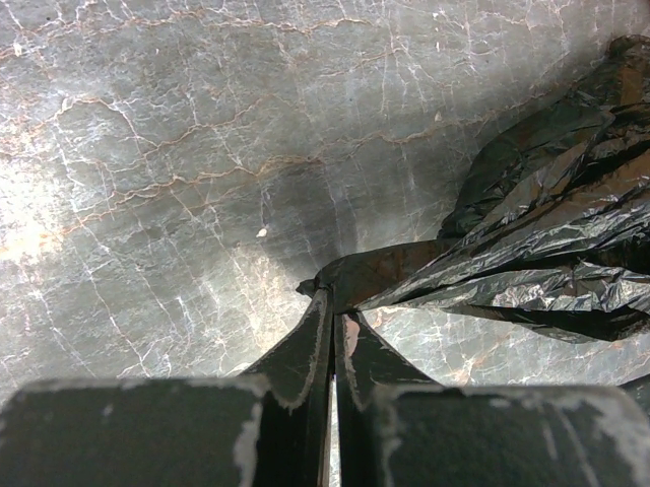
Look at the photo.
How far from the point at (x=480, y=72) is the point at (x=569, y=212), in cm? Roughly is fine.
11
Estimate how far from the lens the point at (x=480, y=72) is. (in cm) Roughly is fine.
23
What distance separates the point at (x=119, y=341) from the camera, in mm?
181
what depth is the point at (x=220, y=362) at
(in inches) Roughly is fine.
8
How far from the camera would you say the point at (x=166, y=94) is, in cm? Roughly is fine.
17
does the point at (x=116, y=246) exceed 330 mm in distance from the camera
no
